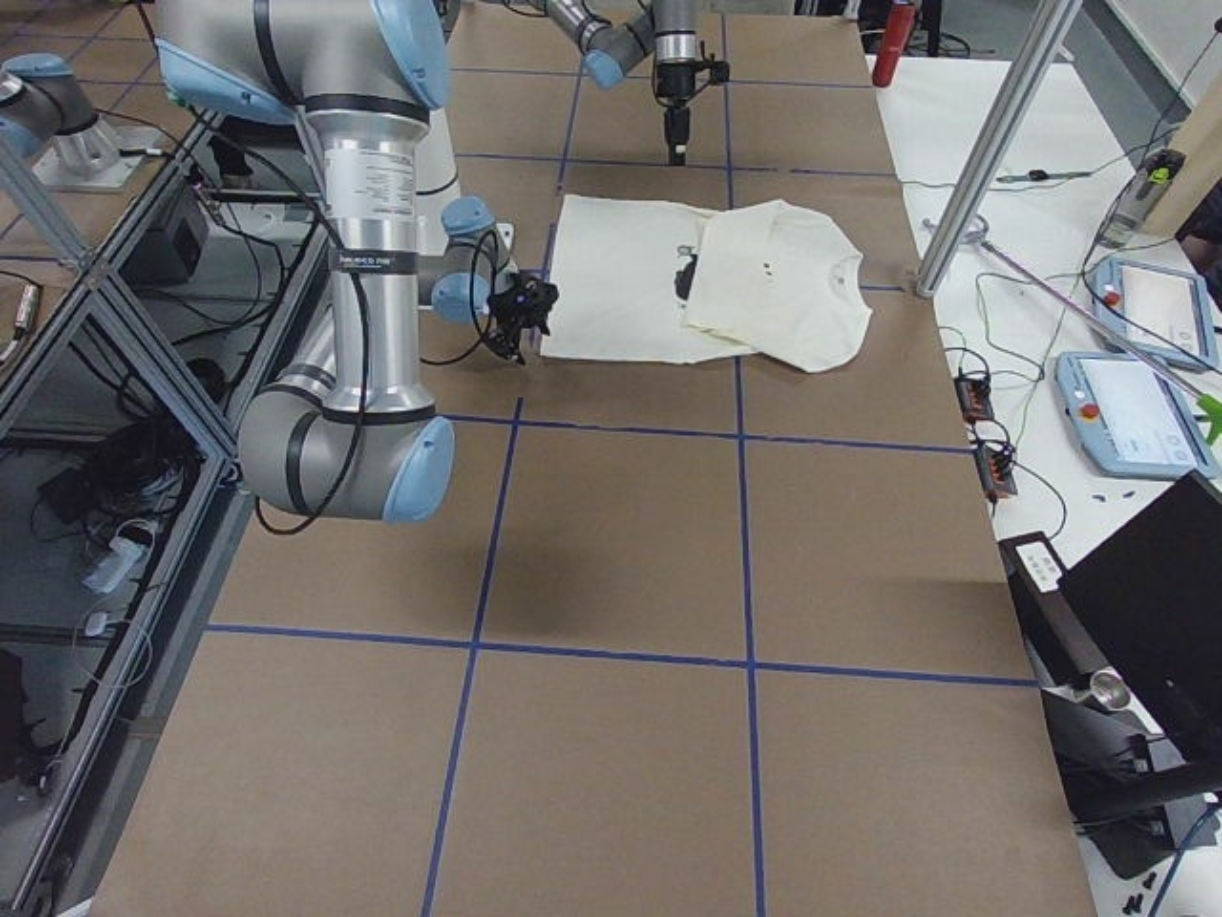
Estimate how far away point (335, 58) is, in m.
0.623
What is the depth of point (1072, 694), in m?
1.069
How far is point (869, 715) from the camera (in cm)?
96.9
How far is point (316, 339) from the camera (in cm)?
89.3
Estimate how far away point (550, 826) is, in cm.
89.0
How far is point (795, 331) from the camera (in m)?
1.388
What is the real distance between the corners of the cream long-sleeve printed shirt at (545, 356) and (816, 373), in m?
0.511
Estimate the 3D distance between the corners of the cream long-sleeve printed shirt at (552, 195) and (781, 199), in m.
0.520
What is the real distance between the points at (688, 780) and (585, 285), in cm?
95.1
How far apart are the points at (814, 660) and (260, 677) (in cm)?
79.0
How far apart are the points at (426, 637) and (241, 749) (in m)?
0.272
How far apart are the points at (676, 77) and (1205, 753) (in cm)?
130.1
